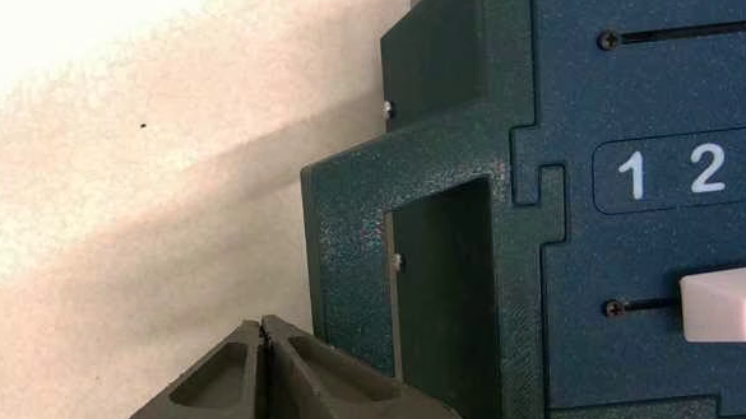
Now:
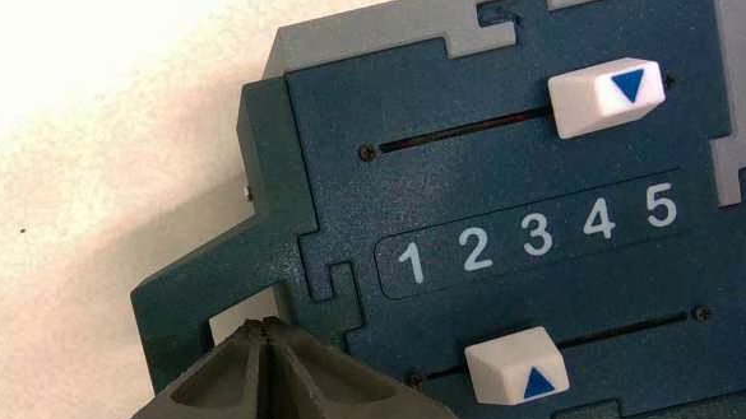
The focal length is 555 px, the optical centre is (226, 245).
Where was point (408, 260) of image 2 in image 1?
[629, 171]
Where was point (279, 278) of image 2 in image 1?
[483, 172]
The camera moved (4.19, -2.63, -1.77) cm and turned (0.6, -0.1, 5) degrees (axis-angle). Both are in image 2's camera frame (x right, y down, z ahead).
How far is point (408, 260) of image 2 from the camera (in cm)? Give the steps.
Same point in image 1: (629, 171)
Lens distortion: small
With the camera's turn undone = (629, 171) rotated by (-0.6, 0.1, -5) degrees = (622, 142)
Disparity in x = 622 - 408 = 214 px
Pixels from centre = 622 - 226 = 396 px
Depth = (focal length × move right - pixels from centre × move ahead) / disparity = (555 × 4.19 - 396 × (-1.77)) / 214 = (2325.45 - (-700.92)) / 214 = 3026.37 / 214 = 14.1 cm
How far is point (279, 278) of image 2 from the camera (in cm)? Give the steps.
Same point in image 1: (483, 172)
Lens distortion: small
With the camera's turn undone = (483, 172) rotated by (-0.6, 0.1, -5) degrees = (477, 156)
Disparity in x = 477 - 279 = 198 px
Pixels from centre = 477 - 226 = 251 px
Depth = (focal length × move right - pixels from centre × move ahead) / disparity = (555 × 4.19 - 251 × (-1.77)) / 198 = (2325.45 - (-444.27)) / 198 = 2769.72 / 198 = 14.0 cm
